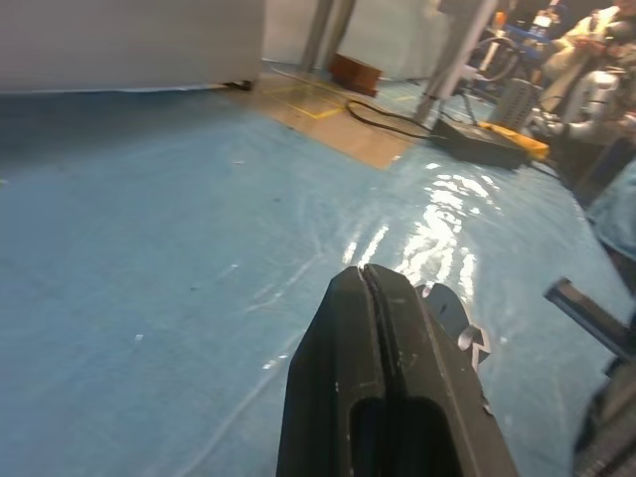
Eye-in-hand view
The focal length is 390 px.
- far object point (x=257, y=217) vs point (x=125, y=446): Point (x=257, y=217)
- far object point (x=400, y=210) vs point (x=420, y=261): Point (x=400, y=210)
- far object point (x=255, y=464) vs point (x=524, y=100): Point (x=524, y=100)
- point (x=245, y=425) range from camera: 0.186 metres
- real distance point (x=255, y=464) to point (x=400, y=210): 0.339 metres
